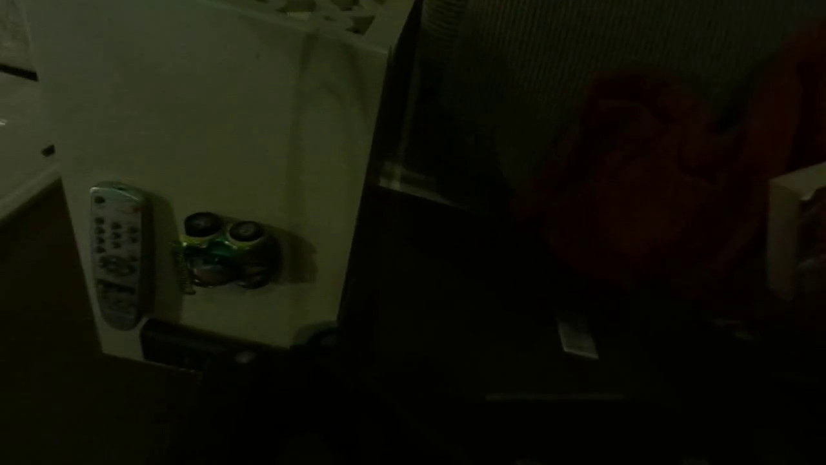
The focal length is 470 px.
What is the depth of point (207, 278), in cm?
40.3
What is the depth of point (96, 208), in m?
0.409
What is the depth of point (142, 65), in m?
0.350
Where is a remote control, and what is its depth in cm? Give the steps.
Position in the image: (121, 231)
Edge pixels: (91, 256), (151, 256)
Apparent size = 151 − 91 = 60 px
True size ≈ 5.2 cm
Depth = focal length × true size / apparent size = 470 × 5.2 / 60 = 40.7 cm
